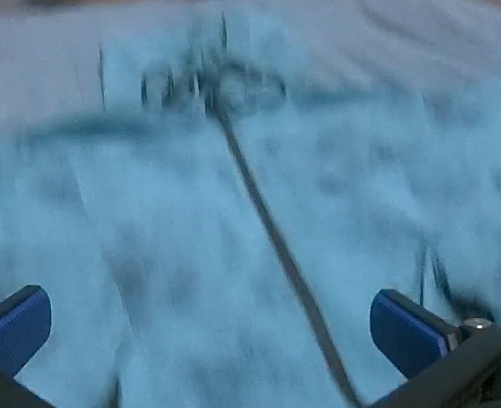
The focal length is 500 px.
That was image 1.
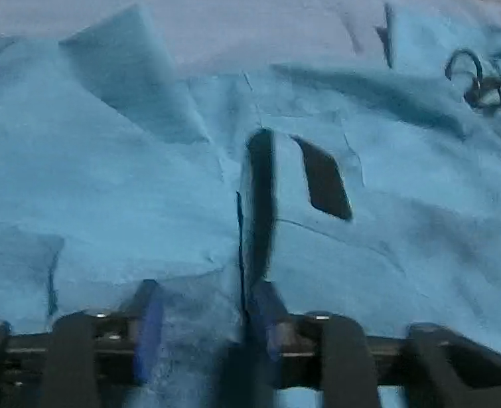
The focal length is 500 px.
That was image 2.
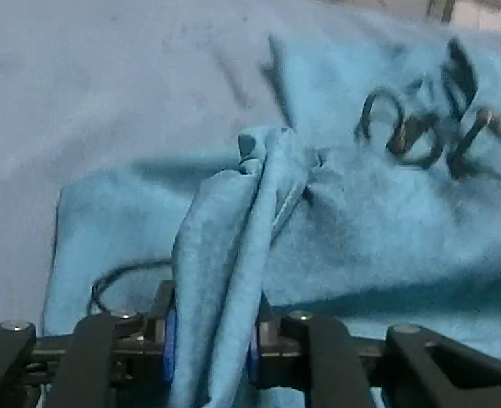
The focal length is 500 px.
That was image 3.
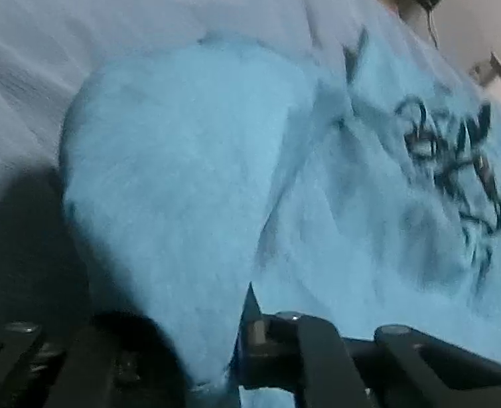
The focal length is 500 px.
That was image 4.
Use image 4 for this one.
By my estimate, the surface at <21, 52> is 263 mm from the camera.
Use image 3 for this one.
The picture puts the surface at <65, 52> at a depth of 440 mm.
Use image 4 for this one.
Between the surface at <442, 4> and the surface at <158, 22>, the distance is 1825 mm.
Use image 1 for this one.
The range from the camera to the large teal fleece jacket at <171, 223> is 478 mm.
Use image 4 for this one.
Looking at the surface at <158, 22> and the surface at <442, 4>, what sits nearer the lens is the surface at <158, 22>.
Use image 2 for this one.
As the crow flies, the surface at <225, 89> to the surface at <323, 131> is 81 mm.
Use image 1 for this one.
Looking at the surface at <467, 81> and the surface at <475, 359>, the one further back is the surface at <467, 81>.
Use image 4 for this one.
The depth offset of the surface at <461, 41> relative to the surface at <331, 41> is 1279 mm.
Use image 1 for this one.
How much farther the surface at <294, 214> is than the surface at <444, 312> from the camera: 104 mm.
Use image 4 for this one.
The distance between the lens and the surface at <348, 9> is 765 mm.
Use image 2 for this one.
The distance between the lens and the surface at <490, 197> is 347 mm.
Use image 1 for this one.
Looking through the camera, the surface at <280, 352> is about 366 mm away.
